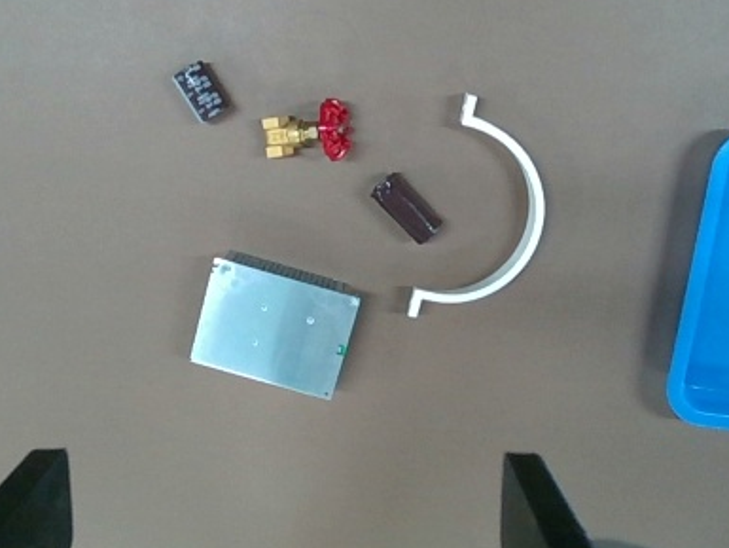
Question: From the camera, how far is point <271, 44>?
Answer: 616 millimeters, roughly.

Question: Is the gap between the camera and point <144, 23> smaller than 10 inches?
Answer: No.

